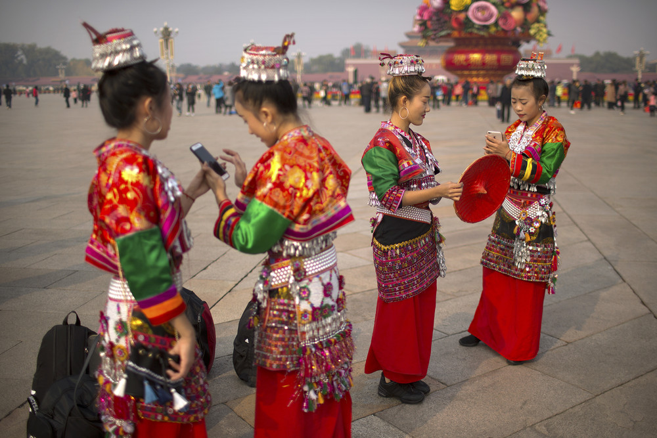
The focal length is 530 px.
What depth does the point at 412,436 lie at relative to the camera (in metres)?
2.63

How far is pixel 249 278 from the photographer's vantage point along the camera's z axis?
4.72 meters

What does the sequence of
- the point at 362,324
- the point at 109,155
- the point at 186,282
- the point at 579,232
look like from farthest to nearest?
1. the point at 579,232
2. the point at 186,282
3. the point at 362,324
4. the point at 109,155

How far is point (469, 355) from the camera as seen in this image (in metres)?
3.47

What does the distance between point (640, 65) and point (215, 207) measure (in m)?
69.1

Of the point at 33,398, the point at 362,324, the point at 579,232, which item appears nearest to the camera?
the point at 33,398

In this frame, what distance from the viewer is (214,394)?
2977 mm

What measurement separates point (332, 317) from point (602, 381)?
2051mm

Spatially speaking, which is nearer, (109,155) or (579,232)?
(109,155)

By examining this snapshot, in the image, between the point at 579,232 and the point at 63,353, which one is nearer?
the point at 63,353

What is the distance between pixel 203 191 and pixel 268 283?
400 mm

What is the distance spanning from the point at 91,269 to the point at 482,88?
103 feet

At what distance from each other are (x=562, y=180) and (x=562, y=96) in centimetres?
2878

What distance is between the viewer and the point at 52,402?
7.18 feet

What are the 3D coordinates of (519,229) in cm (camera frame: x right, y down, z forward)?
(119, 7, 328)

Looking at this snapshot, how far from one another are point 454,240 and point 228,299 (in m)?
2.88

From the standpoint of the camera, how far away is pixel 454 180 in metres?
8.80

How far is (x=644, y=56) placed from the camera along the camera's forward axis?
207ft

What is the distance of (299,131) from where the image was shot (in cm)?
186

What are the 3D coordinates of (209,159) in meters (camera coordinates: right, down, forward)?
(-0.41, -0.21, 1.82)

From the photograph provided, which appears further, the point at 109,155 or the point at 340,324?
the point at 340,324

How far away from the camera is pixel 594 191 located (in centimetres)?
833

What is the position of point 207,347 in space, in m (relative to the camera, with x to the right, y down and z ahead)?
(-0.69, 0.74, 3.01)
